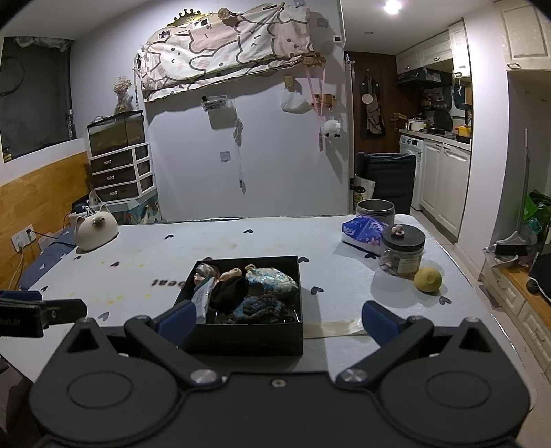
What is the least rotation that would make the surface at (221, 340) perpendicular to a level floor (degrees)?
0
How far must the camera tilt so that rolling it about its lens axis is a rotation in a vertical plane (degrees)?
24
